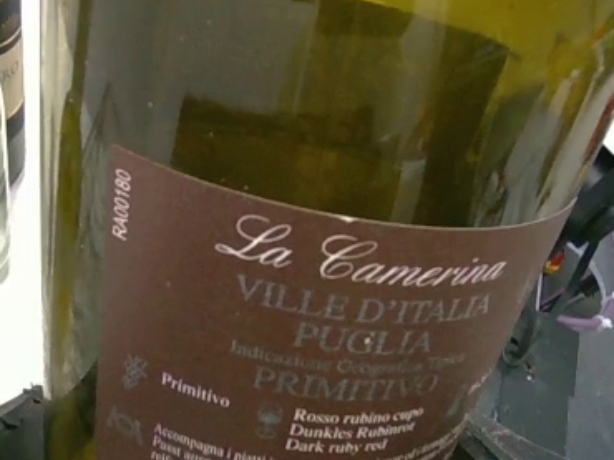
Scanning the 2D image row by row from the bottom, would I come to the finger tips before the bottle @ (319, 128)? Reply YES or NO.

YES

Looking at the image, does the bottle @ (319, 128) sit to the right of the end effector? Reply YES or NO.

YES

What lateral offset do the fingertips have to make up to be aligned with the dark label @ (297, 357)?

1.0 cm right

